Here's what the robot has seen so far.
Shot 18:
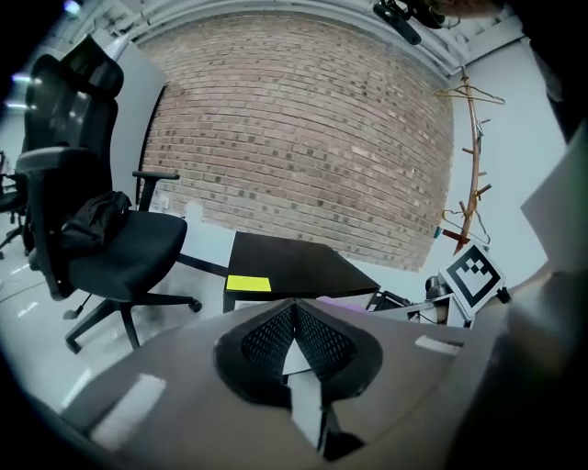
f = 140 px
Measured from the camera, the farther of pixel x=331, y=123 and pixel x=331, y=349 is pixel x=331, y=123.
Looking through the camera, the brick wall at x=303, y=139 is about 75.4 cm away.
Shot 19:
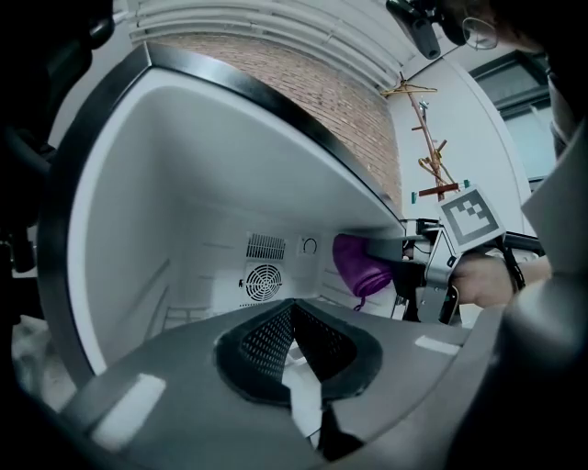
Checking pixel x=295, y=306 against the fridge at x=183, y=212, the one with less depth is pixel x=295, y=306.
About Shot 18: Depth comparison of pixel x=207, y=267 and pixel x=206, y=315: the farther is pixel x=207, y=267.
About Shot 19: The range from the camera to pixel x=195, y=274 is 20.9 cm.
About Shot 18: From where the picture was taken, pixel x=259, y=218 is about 87.6 cm away.
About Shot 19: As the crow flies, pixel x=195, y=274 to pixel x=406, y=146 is 200.0 cm.
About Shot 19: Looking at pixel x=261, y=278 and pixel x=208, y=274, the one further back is pixel x=261, y=278.
